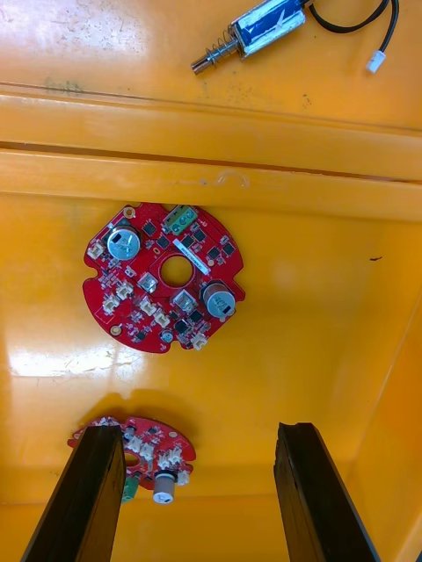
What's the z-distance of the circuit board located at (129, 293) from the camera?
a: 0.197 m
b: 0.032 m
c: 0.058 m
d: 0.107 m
a
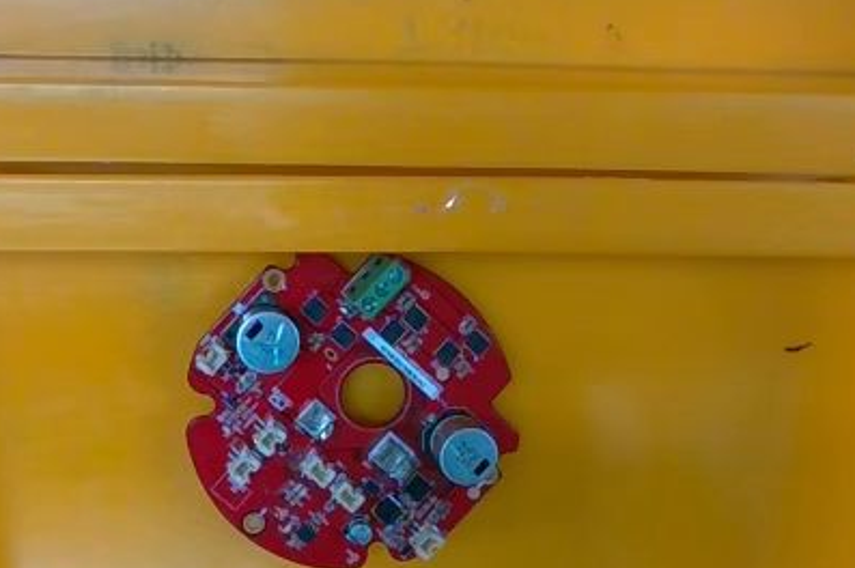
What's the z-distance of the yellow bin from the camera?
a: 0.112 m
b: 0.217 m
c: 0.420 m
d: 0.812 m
b
